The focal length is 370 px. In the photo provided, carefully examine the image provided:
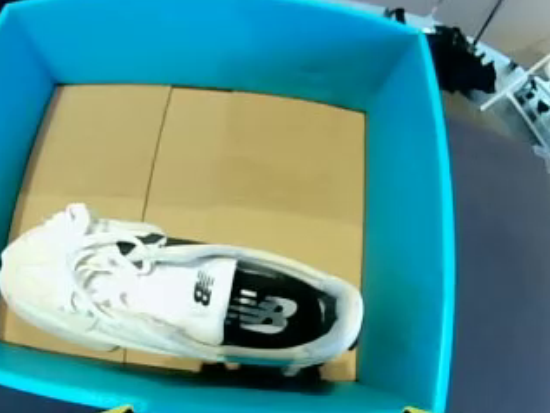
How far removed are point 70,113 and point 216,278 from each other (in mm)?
274

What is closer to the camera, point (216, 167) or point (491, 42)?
point (216, 167)

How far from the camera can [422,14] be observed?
151.9 centimetres

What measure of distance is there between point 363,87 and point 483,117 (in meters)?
1.50

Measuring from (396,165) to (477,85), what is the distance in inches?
61.91

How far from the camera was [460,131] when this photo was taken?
421 mm

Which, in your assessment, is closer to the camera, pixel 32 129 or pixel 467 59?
pixel 32 129

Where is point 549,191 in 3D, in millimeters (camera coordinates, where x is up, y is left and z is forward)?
(44, -399, 428)

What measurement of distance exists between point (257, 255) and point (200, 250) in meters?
0.04

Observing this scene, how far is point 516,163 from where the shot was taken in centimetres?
42.7

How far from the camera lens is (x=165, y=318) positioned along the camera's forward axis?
206 millimetres

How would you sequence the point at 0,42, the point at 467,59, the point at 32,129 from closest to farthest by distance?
1. the point at 0,42
2. the point at 32,129
3. the point at 467,59

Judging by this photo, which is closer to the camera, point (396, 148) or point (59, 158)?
point (396, 148)

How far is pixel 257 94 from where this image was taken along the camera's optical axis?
38.3 centimetres

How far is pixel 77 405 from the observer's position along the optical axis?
259 mm

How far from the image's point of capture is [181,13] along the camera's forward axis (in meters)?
0.28

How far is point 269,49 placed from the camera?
1.044ft

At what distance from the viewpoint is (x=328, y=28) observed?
0.942 ft

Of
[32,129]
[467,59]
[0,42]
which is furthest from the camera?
[467,59]

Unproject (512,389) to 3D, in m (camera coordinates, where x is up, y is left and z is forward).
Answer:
(-0.198, -0.284, 0.323)

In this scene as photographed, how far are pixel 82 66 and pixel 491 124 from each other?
1728 mm

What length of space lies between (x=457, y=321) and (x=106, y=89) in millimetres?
453

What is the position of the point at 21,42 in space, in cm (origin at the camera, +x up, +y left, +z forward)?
(17.5, 23.8, 26.7)
